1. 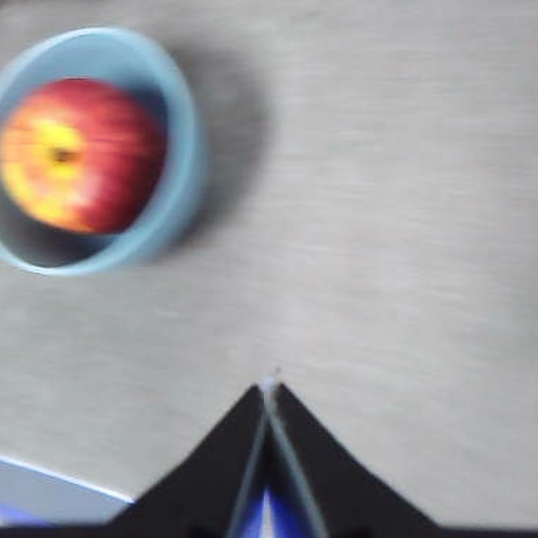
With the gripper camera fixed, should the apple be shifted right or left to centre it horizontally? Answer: right
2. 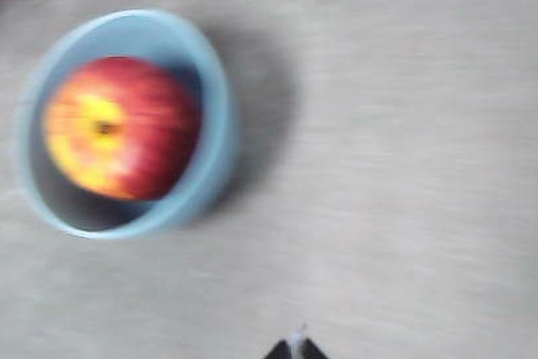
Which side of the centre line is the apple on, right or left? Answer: left
